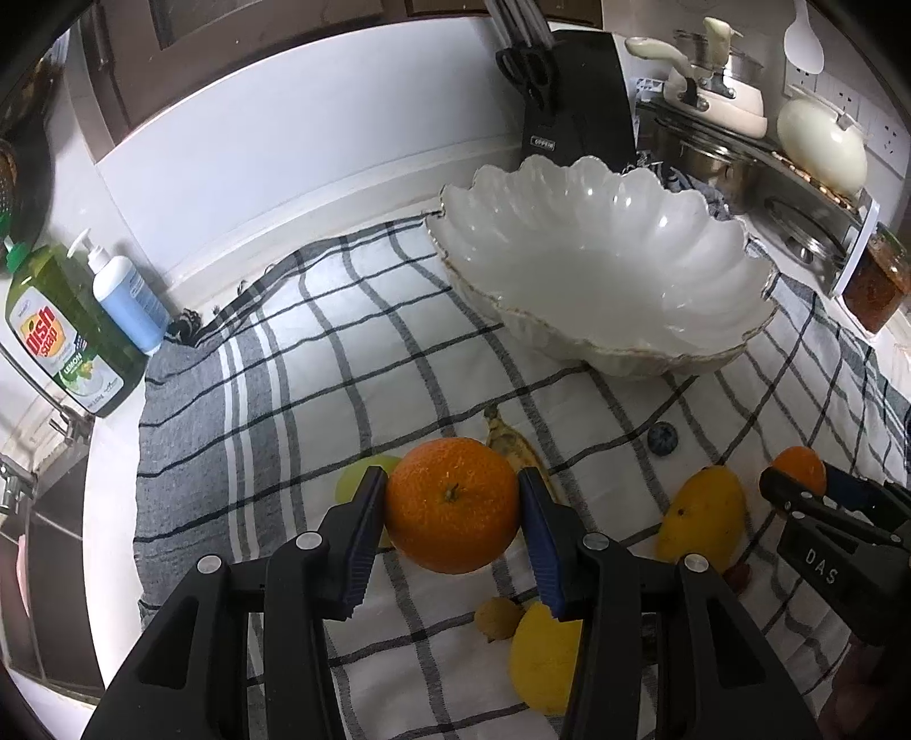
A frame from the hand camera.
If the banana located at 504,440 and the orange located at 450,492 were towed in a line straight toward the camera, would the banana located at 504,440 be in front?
No.
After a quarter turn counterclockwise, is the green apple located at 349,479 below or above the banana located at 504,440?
Below.
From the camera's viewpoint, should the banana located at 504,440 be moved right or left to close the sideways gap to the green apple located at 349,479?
Left.
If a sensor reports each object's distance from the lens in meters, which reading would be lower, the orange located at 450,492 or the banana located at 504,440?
The orange.
